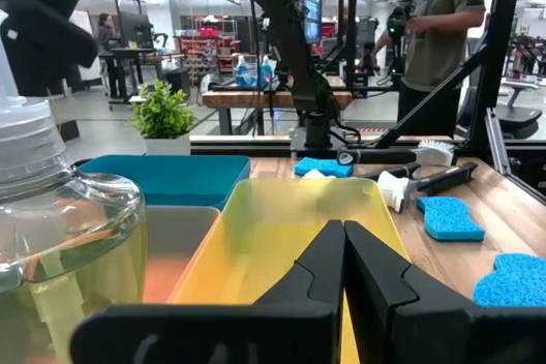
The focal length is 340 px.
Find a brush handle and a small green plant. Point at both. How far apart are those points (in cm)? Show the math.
Brush handle: at (350, 156), depth ≈ 72.5 cm
Small green plant: at (163, 121), depth ≈ 69.7 cm
Offset across the image ≈ 39.8 cm
Depth offset = 72.5 - 69.7 = 2.8 cm
Total distance = sqrt(offset across the image^2 + depth offset^2) = sqrt(39.8^2 + 2.8^2) = 39.9 cm
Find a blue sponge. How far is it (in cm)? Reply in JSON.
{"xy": [532, 281], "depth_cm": 35.3}
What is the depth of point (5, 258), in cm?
18.0
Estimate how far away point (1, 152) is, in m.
0.19
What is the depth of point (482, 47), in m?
0.77
